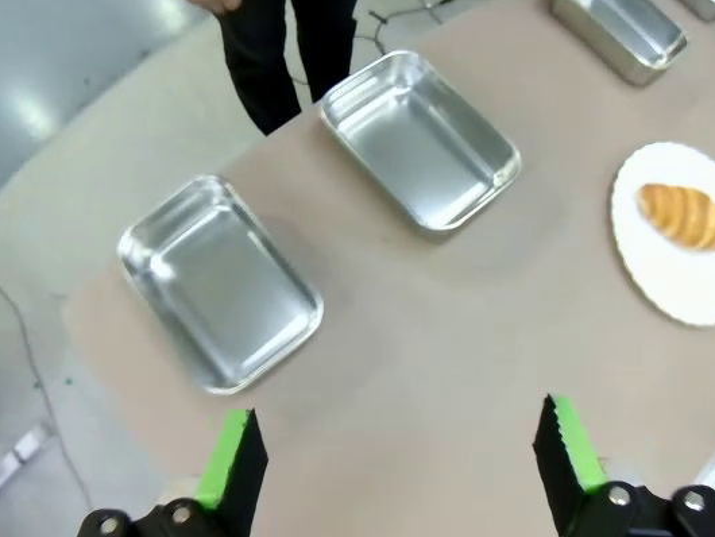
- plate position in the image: (681, 293)
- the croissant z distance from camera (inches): 17.6
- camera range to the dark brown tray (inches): No dark brown tray visible.
